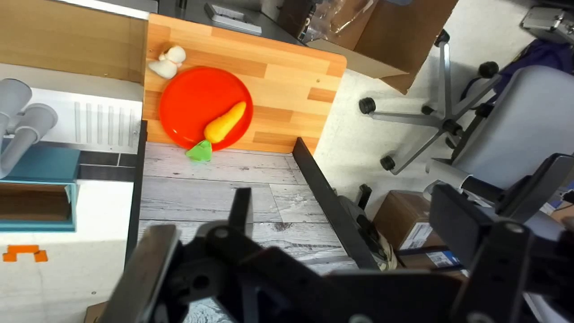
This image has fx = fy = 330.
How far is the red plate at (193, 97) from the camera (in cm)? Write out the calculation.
Physical span ≈ 18.5 cm
Opposite edges: (158, 105), (254, 111)
Span in the image = √((254 − 158)² + (111 − 105)²) = 96 px
Depth = focal length × physical span / span in the image = 330 × 18.5 / 96 = 63.6 cm
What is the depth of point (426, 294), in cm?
8.7
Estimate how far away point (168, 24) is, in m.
0.572
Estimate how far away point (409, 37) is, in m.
0.931
